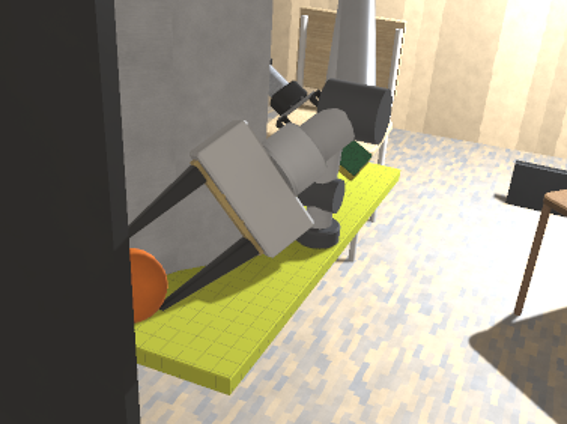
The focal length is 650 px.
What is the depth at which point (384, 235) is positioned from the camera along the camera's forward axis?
2720 mm

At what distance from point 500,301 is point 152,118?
1.733m

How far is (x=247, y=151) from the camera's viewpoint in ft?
2.233

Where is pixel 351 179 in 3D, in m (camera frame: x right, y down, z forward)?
(0.150, -0.071, 1.430)

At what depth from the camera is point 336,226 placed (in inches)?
47.10

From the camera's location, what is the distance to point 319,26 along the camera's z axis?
2580mm

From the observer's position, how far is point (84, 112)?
1.587 ft

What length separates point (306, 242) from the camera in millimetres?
1183

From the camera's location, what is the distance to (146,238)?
1.018 m

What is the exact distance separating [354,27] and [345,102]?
0.180 meters

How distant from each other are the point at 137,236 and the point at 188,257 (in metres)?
0.112

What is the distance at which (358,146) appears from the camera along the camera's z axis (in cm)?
143.6

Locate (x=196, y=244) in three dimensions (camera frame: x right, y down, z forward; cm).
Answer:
(-14.4, 5.4, 108.4)

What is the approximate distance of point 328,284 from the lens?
7.675ft

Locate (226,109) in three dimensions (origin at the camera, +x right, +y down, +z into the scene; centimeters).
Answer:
(-8.6, -15.7, 100.6)

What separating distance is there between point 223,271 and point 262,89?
412 mm
